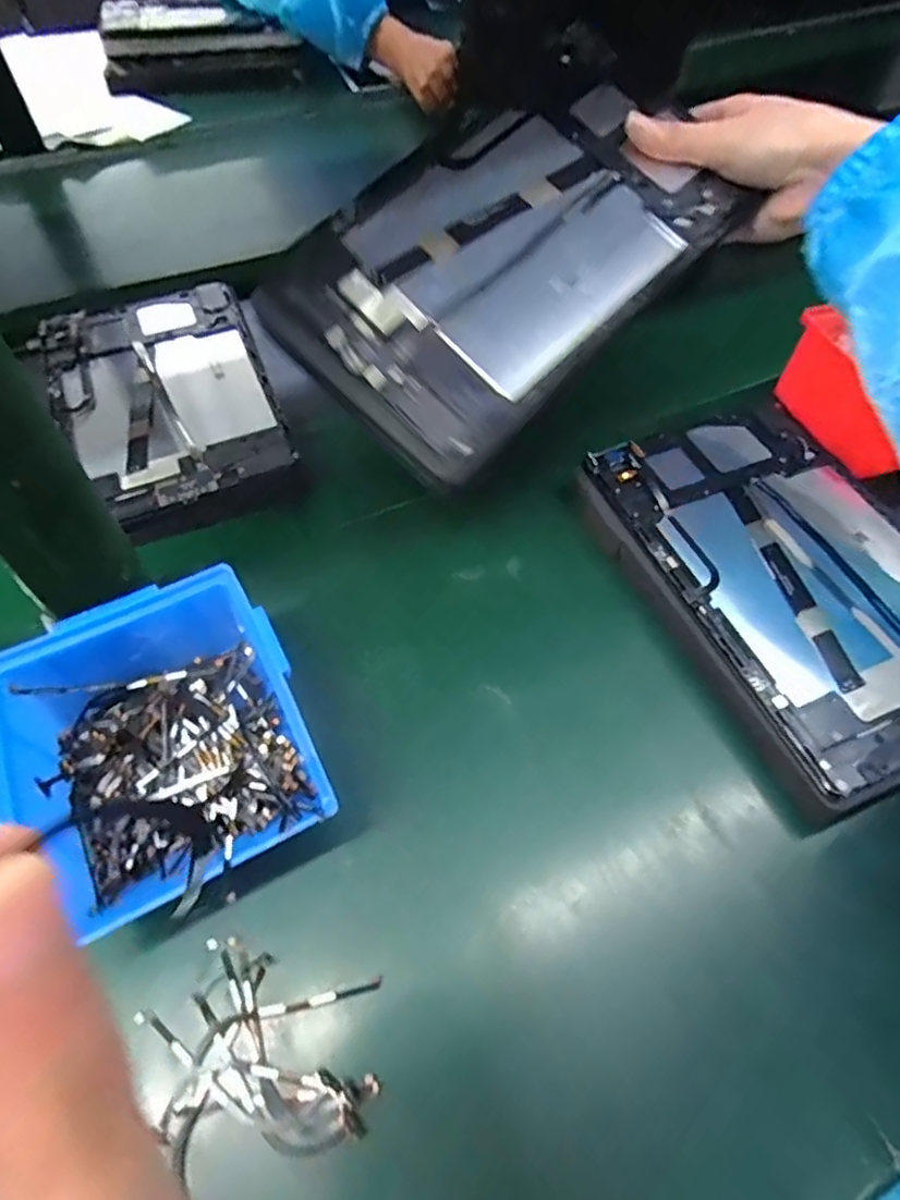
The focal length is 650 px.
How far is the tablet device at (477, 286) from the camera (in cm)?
34.5
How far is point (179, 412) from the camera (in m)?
0.47
